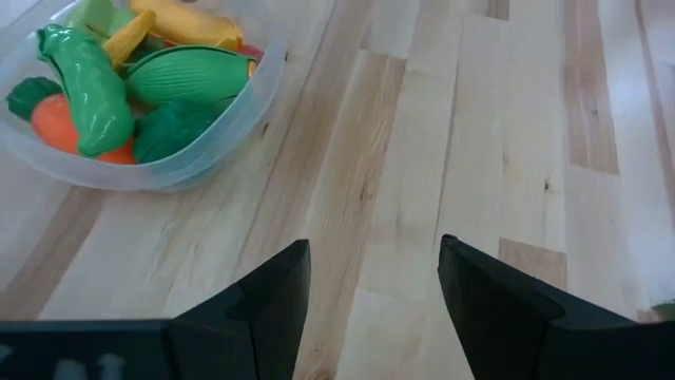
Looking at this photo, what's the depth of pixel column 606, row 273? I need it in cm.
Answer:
22.5 centimeters
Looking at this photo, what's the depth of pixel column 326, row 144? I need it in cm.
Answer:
25.8 centimeters
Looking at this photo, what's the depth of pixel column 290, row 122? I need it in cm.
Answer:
26.5 centimeters
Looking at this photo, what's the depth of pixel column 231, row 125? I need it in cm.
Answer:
21.1 centimeters
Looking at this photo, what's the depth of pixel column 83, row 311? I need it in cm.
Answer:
20.0 centimeters
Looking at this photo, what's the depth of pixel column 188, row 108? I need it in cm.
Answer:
20.6 centimeters
